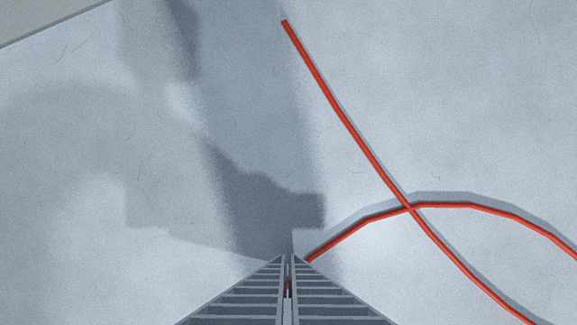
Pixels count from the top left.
How far are the spot at <525, 296> and the spot at <137, 236> from each other in centimetres?

That's roughly 24.6 centimeters.

How far are the spot at <563, 251> and the spot at <100, 311> from each other in centimetres?

That's roughly 29.2 centimeters.

How far are the spot at <269, 259> and the spot at <506, 324> from each other in centimetres?

That's roughly 15.6 centimeters.

10 centimeters — is the spot at <525, 296> closer than that to the camera? Reply YES or NO.

NO

What is the depth value of the spot at <137, 236> in centimetres?

15.8 centimeters or so.

Tell me the distance from the viewpoint to the spot at <347, 3>. Answer in centimetres.

It's 15.2 centimeters away.

